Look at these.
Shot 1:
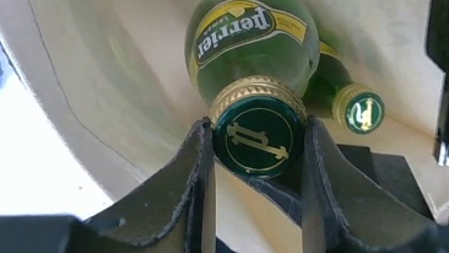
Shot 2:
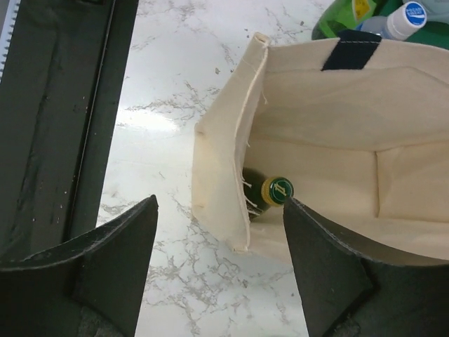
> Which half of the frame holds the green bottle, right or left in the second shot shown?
right
